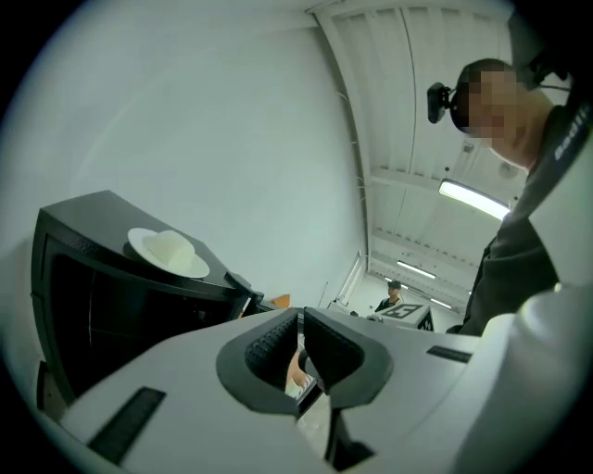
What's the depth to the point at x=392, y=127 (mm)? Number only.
1121
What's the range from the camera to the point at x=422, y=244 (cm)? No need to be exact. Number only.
253
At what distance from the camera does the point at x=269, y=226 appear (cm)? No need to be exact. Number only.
94
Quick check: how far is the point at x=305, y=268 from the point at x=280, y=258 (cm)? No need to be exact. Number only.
48
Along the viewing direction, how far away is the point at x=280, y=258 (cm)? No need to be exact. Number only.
115
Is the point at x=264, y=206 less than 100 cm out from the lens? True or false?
True
